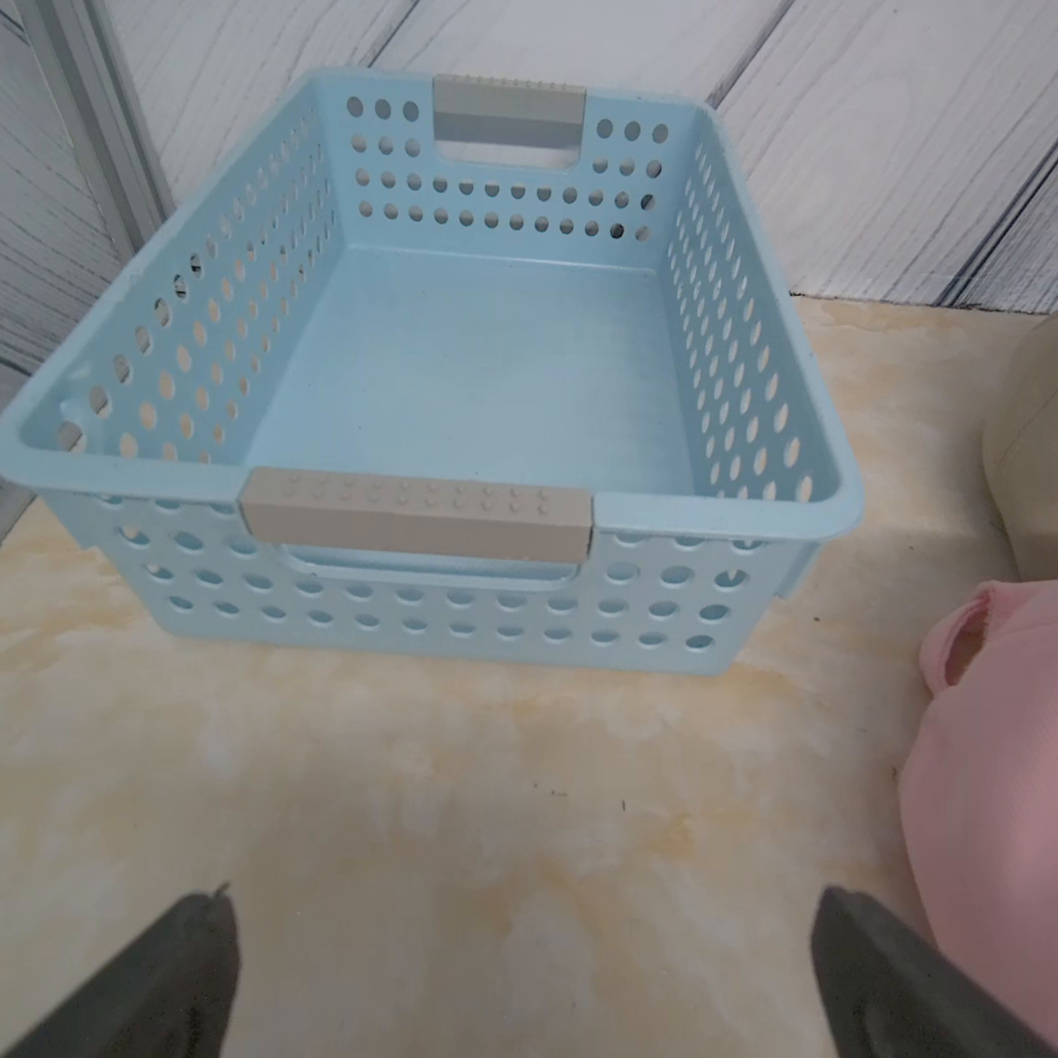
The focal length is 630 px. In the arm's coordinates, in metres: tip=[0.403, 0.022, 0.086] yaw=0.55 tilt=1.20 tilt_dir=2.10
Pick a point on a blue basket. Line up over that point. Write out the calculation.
Blue basket: pixel (413, 525)
Where the gripper would land: (491, 1001)
Offset right in the image ≈ -0.021 m
Offset up in the image ≈ 0.074 m
Image right, in the arm's axes = (cos(yaw), sin(yaw)) = (cos(0.55), sin(0.55)) = (0.853, 0.523)
Image up, in the arm's axes = (-sin(yaw), cos(yaw)) = (-0.523, 0.853)
Move = offset right * image right + offset up * image up = -0.021 * (0.853, 0.523) + 0.074 * (-0.523, 0.853) = (-0.057, 0.052) m
New position = tip + move = (0.403, 0.022) + (-0.057, 0.052) = (0.346, 0.074) m
Distance to move = sqrt((-0.057)^2 + 0.052^2) = 0.077 m
Lined up before moving (within 0.02 m)? 0.077 >= 0.02, so no
